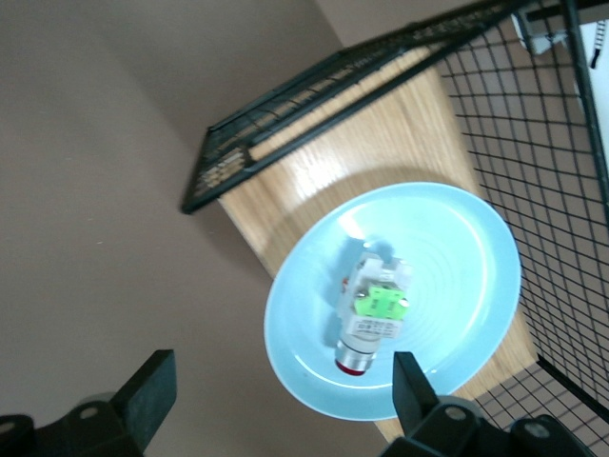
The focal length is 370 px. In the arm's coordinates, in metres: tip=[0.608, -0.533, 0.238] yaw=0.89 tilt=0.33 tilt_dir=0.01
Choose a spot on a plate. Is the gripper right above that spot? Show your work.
Plate: at (458, 245)
Going straight down, the gripper lands at: (267, 300)
Offset right in the image ≈ 0.136 m
Offset up in the image ≈ 0.016 m
Image right, in the arm's axes = (cos(yaw), sin(yaw)) = (cos(0.89), sin(0.89)) = (0.629, 0.777)
Image up, in the arm's axes = (-sin(yaw), cos(yaw)) = (-0.777, 0.629)
Move = offset right · image right + offset up · image up = 0.136 · (0.629, 0.777) + 0.016 · (-0.777, 0.629) = (0.073, 0.116) m
Goal = tip + move = (0.608, -0.533) + (0.073, 0.116) = (0.681, -0.417) m
Distance to move = √(0.073² + 0.116²) = 0.137 m
Lined up (within 0.02 m)? 0.137 ≥ 0.02, so no
